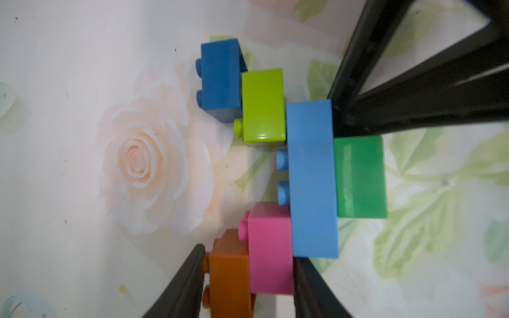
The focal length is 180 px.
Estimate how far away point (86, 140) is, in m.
0.15
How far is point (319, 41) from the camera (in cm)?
11.2
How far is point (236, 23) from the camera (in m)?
0.12
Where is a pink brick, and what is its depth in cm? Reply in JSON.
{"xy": [266, 225], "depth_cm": 8.2}
